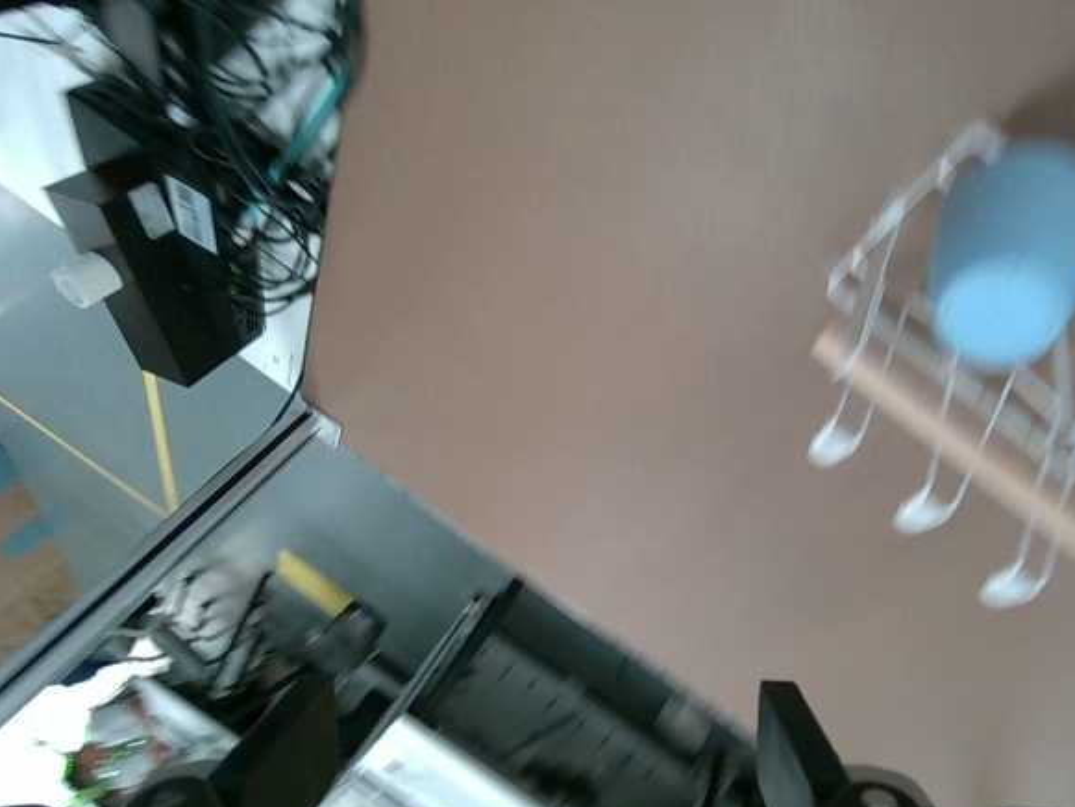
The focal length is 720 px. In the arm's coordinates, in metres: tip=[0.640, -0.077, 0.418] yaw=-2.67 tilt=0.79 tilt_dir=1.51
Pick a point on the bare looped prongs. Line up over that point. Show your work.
Bare looped prongs: pixel (920, 511)
Where the gripper would land: (880, 138)
Gap right in the picture ≈ 0.086 m
Gap up in the picture ≈ -0.151 m
Picture right, in the arm's axes = (cos(yaw), sin(yaw)) = (cos(-2.67), sin(-2.67)) = (-0.891, -0.454)
Picture up, in the arm's axes = (-sin(yaw), cos(yaw)) = (0.454, -0.891)
Move = gap right * picture right + gap up * picture up = 0.086 * (-0.891, -0.454) + (-0.151) * (0.454, -0.891) = (-0.145, 0.095) m
Goal = tip + move = (0.640, -0.077) + (-0.145, 0.095) = (0.495, 0.018) m
Distance to move = sqrt((-0.145)^2 + 0.095^2) = 0.173 m
Already lined up (within 0.02 m)? 0.173 >= 0.02, so no
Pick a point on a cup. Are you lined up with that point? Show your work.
Cup: pixel (1013, 252)
Where the gripper would land: (880, 138)
Gap right in the picture ≈ 0.080 m
Gap up in the picture ≈ 0.011 m (measured parallel to the ground, though from here the point appears below the landing spot)
Picture right, in the arm's axes = (cos(yaw), sin(yaw)) = (cos(-2.67), sin(-2.67)) = (-0.891, -0.454)
Picture up, in the arm's axes = (-sin(yaw), cos(yaw)) = (0.454, -0.891)
Move = gap right * picture right + gap up * picture up = 0.080 * (-0.891, -0.454) + 0.011 * (0.454, -0.891) = (-0.066, -0.046) m
Goal = tip + move = (0.640, -0.077) + (-0.066, -0.046) = (0.574, -0.123) m
Distance to move = sqrt((-0.066)^2 + (-0.046)^2) = 0.080 m
Lined up (within 0.02 m)? 0.080 >= 0.02, so no
